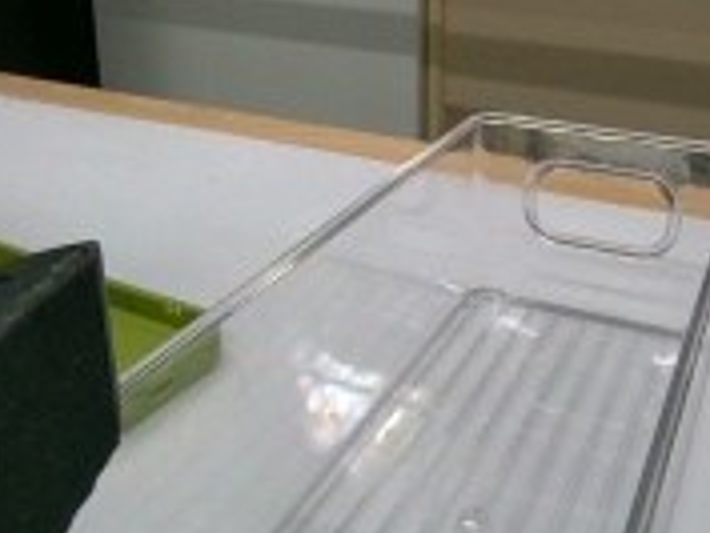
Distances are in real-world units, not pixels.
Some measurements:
Now find how far pixel (154, 10) is from pixel (302, 314).
1720 mm
Which has the larger distance to the camera, pixel (50, 98) or pixel (154, 10)?
pixel (154, 10)
Calculate the distance from pixel (50, 98) to pixel (78, 62).
1121 mm
What is the depth value of pixel (302, 314)?
228 mm
What's the range from the camera to pixel (703, 162)?
274 mm
How much distance separates the camera from pixel (78, 62)?
1708 mm
Tell me how far into the scene pixel (559, 318) sits, measured from the camera.
324 mm
